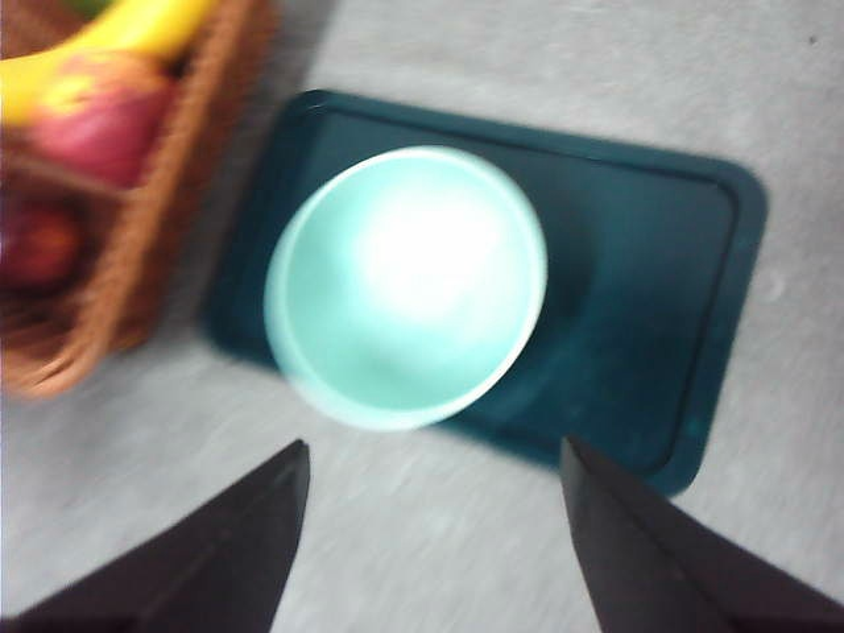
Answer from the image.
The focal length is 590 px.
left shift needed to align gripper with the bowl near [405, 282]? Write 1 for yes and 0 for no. 1
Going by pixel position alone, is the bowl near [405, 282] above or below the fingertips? above
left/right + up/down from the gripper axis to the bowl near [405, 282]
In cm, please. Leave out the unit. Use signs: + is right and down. (-1.5, 2.6)
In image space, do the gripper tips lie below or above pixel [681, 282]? below
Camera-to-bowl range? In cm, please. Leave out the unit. 31.5
